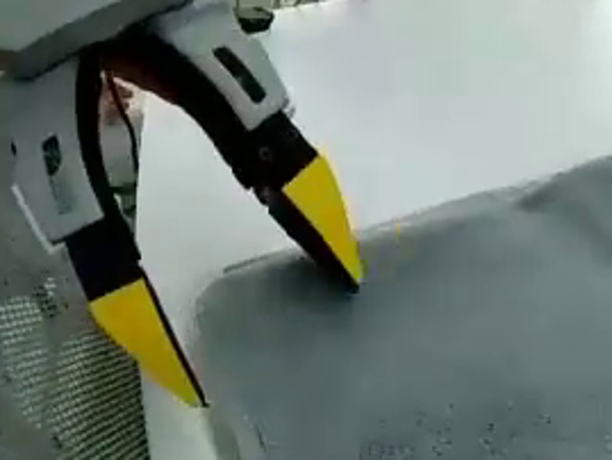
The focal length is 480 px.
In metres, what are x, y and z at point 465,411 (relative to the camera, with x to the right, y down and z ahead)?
(0.055, 0.065, 0.156)

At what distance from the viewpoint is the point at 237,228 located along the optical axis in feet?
0.890

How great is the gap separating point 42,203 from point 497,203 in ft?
0.704

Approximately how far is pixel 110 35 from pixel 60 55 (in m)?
0.020

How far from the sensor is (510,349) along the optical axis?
0.172 metres

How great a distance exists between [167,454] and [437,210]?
18.0cm

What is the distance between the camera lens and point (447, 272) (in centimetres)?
20.9

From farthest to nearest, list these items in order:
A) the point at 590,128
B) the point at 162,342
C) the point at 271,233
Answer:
the point at 590,128 > the point at 271,233 > the point at 162,342

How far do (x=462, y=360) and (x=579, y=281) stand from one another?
2.84 inches

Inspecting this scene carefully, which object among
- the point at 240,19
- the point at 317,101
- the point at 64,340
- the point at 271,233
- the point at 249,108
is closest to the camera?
the point at 249,108

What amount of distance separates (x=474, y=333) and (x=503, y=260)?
47mm

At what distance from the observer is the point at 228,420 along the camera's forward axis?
0.568 ft

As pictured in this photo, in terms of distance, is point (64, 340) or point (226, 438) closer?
point (226, 438)

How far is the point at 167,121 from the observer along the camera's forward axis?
41.9cm

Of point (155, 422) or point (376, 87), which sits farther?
point (376, 87)

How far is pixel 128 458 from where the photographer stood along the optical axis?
168 mm

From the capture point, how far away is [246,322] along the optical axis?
0.203m

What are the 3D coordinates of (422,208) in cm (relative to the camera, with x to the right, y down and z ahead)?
(6.4, -1.2, 25.9)

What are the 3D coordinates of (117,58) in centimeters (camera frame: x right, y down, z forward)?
(-8.0, -6.9, 17.7)

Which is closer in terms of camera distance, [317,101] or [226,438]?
[226,438]

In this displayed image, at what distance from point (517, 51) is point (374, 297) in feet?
1.248

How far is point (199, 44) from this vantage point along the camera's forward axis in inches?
6.63

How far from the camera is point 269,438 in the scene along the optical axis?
0.527 feet
